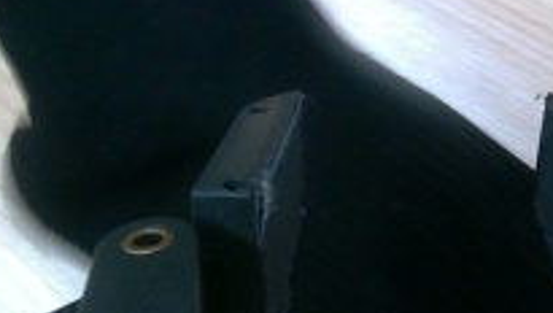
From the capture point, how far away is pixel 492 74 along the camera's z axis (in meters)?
0.149

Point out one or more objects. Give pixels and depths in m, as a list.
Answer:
- sock (128, 36): 0.174 m

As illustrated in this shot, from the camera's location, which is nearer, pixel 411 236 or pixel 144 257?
pixel 144 257

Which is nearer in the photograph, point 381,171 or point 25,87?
point 381,171

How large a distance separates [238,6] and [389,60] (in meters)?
0.047

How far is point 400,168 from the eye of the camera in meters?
0.132

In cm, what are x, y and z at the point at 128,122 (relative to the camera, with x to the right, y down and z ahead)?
(-3.8, -0.9, 16.2)

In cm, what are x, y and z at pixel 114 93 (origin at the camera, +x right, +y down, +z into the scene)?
(-4.3, -1.8, 16.8)

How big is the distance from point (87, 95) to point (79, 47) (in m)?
0.017

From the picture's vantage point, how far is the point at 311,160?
142mm

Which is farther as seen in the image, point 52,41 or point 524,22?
point 52,41

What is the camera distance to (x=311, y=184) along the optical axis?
13.8 cm

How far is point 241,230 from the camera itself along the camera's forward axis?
0.074 m

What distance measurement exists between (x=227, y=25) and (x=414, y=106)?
60 millimetres

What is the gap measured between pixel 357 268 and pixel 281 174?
0.048 metres

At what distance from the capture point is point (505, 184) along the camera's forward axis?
0.120 metres

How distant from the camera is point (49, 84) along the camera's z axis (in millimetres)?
174

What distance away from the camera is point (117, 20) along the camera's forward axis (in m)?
0.176
